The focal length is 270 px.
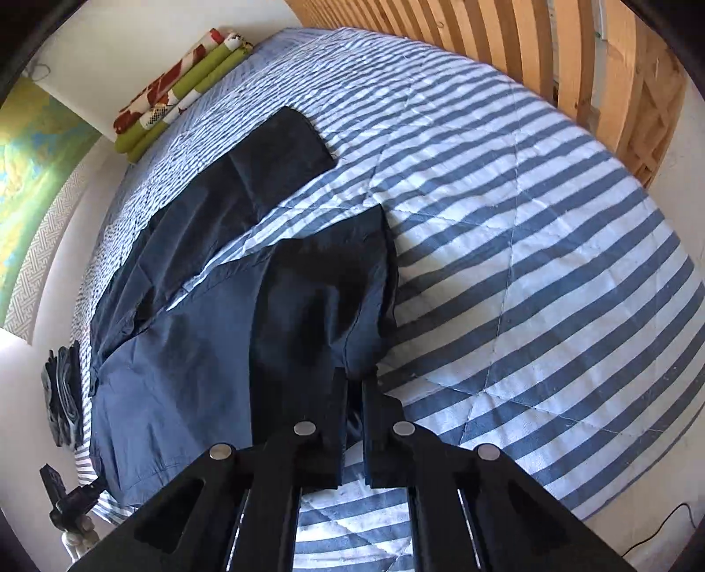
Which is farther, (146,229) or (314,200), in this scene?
(146,229)

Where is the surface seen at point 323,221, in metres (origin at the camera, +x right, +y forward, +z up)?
(-0.024, 0.200, 0.065)

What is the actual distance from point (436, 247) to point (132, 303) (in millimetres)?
367

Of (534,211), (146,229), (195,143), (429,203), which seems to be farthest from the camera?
(195,143)

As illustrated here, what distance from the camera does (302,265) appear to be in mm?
176

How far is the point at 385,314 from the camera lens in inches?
5.79

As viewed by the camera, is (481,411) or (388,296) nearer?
(481,411)

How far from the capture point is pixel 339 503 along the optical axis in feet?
0.417

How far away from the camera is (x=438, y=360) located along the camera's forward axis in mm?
137

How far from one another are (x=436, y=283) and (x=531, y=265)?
0.190ft

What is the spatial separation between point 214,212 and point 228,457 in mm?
264

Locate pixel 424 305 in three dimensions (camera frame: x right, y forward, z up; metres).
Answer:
(0.039, 0.149, 0.001)

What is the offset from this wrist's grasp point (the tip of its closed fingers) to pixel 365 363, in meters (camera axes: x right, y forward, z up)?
(0.005, 0.010, 0.007)

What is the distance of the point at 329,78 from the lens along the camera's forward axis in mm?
303

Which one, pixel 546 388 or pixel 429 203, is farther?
pixel 429 203

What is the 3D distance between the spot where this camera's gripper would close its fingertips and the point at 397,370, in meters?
0.027

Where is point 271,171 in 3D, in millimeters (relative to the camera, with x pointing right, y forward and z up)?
(-84, 243, 137)

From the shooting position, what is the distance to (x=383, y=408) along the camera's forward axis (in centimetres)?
9.5

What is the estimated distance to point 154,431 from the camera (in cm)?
18.7

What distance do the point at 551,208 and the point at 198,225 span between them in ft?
1.059

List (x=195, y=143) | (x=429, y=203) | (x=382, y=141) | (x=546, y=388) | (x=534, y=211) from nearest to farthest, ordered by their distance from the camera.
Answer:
(x=546, y=388), (x=534, y=211), (x=429, y=203), (x=382, y=141), (x=195, y=143)

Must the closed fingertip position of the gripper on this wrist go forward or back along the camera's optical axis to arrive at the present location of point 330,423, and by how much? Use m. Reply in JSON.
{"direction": "back", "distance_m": 0.042}

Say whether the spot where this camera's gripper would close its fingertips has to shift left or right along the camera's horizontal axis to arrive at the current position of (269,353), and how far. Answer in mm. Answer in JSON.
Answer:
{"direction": "left", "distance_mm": 52}

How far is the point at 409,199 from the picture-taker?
0.577 feet

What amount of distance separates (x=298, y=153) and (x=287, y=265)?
0.141 metres

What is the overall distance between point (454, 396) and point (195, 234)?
286mm

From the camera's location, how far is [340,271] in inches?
6.59
